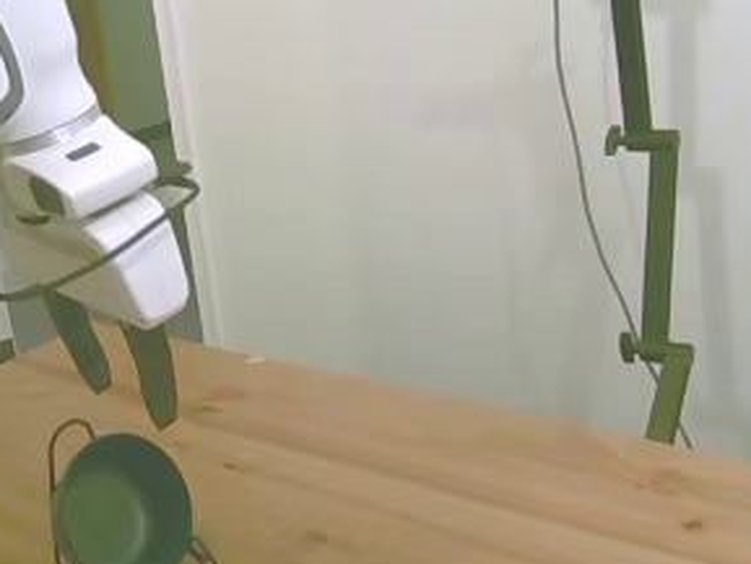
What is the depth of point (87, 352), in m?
0.757
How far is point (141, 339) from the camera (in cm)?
66.6
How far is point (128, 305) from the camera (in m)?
0.629
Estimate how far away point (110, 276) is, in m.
0.632
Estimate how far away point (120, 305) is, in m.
0.638
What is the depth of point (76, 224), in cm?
61.4
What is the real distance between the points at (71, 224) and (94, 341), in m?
0.167
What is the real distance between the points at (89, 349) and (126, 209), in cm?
18.4
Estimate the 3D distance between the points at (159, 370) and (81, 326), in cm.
9.3
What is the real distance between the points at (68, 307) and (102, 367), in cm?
5.8
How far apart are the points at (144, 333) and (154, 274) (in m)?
0.067
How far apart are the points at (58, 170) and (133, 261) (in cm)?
7.0
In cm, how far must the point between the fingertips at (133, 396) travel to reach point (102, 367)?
4.1
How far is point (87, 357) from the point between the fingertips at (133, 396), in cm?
4.8
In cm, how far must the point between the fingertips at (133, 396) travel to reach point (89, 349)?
5.0
